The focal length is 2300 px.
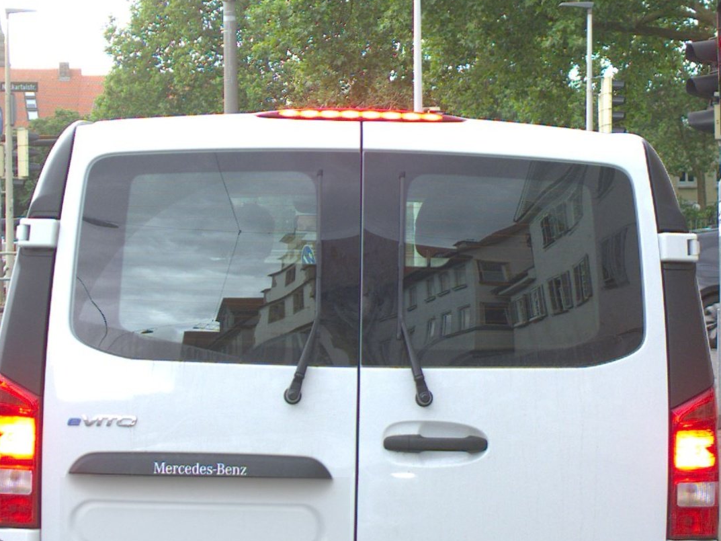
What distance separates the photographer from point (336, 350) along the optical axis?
17.9 feet

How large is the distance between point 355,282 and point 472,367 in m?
0.34

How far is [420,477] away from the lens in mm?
5420

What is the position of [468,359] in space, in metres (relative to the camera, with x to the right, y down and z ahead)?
(0.25, 0.21, 5.43)

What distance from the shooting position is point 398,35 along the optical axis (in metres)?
48.6

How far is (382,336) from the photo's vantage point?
548 cm

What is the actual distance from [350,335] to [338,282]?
144 mm

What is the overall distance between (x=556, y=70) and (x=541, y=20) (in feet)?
5.69

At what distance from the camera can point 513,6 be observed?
49.6 metres

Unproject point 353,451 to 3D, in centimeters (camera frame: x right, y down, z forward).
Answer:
(-2, 42, 543)

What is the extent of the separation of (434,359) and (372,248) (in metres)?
0.30

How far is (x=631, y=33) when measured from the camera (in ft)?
161

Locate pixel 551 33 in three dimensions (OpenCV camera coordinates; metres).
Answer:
(4.25, -5.23, 51.46)

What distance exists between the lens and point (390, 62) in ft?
158

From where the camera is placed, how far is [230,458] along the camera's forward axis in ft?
17.8

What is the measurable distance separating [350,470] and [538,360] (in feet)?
1.69

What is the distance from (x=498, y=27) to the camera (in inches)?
1946

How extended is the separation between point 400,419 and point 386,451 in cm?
8
